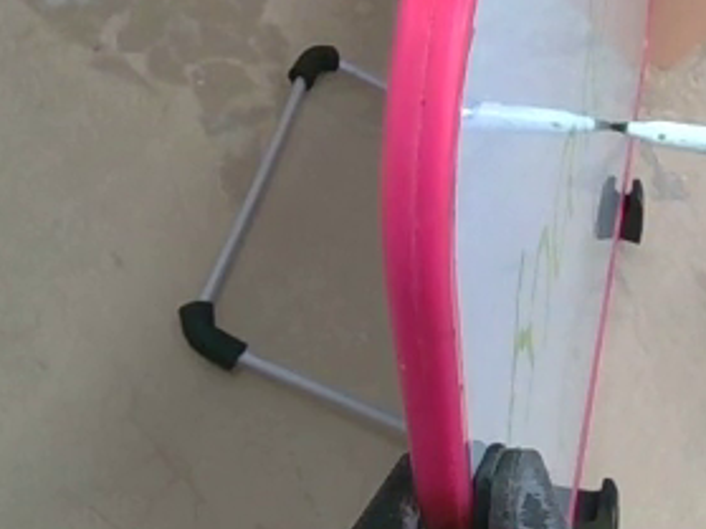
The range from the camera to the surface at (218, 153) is 16 inches.
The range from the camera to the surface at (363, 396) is 15 inches.
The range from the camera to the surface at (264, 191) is 16 inches.
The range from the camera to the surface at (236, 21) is 18 inches.
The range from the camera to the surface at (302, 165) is 17 inches.
